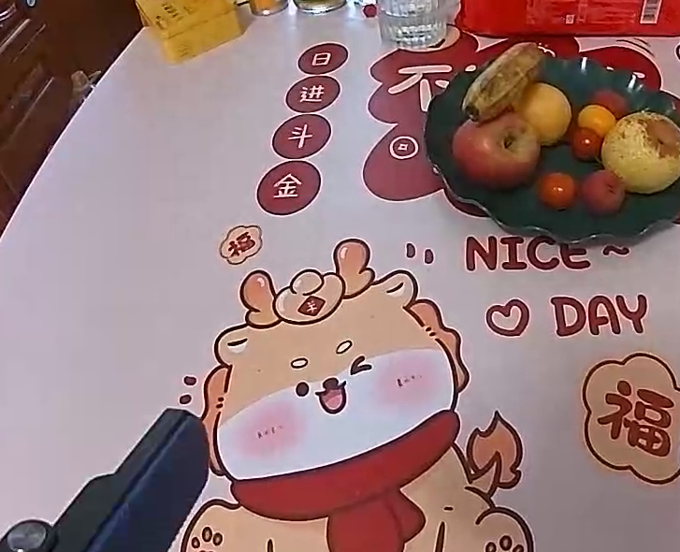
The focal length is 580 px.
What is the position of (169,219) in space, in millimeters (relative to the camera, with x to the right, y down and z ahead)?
(-151, -48, 492)

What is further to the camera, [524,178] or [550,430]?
[524,178]

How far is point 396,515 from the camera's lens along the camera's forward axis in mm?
316

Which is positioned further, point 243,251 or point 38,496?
point 243,251

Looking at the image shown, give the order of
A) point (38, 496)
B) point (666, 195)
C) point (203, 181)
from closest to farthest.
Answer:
point (38, 496)
point (666, 195)
point (203, 181)

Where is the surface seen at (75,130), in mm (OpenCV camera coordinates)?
(-317, -164, 612)

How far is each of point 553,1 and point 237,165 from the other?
374 mm

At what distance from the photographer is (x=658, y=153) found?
0.378 m

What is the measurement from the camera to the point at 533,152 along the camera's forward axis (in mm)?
412

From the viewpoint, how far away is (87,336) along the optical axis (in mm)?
431

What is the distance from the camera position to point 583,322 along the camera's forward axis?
368 mm

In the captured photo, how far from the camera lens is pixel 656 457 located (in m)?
0.302

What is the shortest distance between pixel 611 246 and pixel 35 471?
0.466m

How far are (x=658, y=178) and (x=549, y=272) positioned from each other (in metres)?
0.117

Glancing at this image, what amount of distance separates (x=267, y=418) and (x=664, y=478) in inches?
9.99

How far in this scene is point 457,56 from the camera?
0.580 metres

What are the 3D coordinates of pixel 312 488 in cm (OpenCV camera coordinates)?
(-2.0, 12.9, 33.3)

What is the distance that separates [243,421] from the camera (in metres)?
0.368

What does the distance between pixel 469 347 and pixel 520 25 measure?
0.395 metres

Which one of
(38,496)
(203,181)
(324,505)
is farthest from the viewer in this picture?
(203,181)

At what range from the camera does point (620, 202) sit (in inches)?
15.76

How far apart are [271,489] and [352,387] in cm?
8.5

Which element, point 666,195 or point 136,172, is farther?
point 136,172
